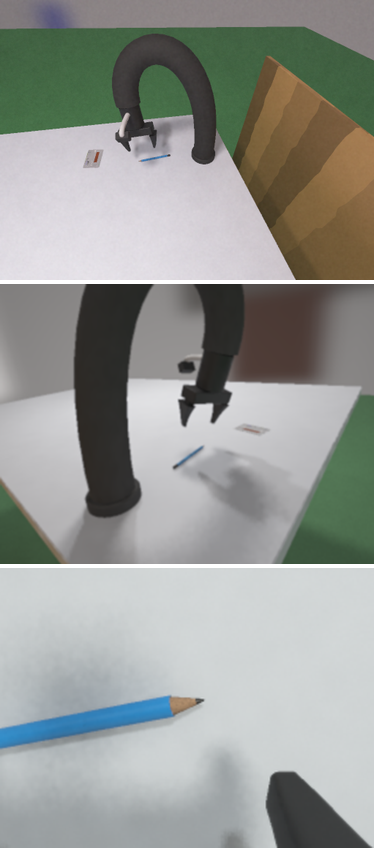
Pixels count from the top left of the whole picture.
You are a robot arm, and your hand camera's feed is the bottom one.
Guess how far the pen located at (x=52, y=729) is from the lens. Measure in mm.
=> 184 mm.
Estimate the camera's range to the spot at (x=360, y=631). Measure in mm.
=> 168 mm.
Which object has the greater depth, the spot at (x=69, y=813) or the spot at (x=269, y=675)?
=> The spot at (x=69, y=813).
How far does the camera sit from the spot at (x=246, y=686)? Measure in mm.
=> 178 mm.
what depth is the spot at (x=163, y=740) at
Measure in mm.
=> 188 mm.
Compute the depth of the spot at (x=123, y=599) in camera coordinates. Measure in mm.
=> 173 mm.
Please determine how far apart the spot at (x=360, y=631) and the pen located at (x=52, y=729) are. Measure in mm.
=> 109 mm.
